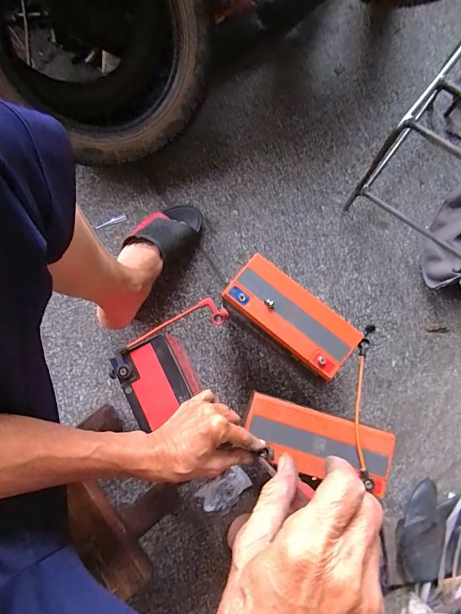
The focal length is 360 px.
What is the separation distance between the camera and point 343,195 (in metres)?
0.688

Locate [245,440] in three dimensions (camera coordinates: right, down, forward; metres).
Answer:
(0.017, 0.149, 0.406)

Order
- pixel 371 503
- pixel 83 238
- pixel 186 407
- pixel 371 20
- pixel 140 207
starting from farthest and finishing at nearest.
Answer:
1. pixel 371 20
2. pixel 140 207
3. pixel 186 407
4. pixel 83 238
5. pixel 371 503

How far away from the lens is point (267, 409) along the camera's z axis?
1.503 ft

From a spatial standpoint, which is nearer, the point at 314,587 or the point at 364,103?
the point at 314,587

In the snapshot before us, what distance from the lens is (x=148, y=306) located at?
2.130ft

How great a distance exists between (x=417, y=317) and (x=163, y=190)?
524mm

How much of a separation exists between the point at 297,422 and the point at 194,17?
617 mm

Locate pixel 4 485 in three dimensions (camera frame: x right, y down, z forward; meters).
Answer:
(-0.178, 0.140, 0.285)

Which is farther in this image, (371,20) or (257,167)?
(371,20)

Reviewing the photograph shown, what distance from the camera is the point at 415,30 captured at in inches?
30.86

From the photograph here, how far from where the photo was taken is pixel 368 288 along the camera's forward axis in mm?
662

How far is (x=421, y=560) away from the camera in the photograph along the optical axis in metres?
0.557

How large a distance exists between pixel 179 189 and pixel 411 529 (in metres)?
0.696

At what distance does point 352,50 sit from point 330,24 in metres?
0.077

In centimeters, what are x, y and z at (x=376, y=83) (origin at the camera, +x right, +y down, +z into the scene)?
(30.2, -46.2, 75.0)

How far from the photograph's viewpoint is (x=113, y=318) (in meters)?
0.548

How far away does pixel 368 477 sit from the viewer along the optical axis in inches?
17.08

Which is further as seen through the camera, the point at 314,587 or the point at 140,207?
the point at 140,207

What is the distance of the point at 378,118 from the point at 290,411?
2.040ft

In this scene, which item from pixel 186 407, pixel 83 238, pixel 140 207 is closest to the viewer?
pixel 83 238

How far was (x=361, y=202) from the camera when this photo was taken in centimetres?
68.4

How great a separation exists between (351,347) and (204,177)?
16.79 inches
